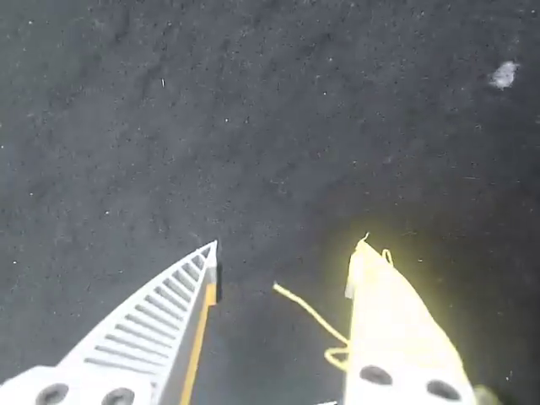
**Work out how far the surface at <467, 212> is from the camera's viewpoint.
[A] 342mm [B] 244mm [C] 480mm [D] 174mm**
[D]

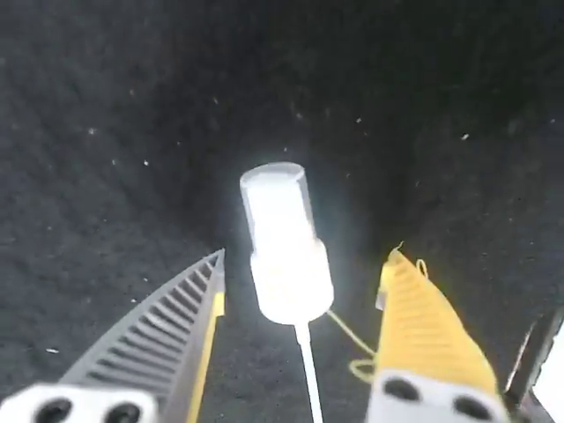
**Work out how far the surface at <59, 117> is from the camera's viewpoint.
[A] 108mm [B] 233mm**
[A]

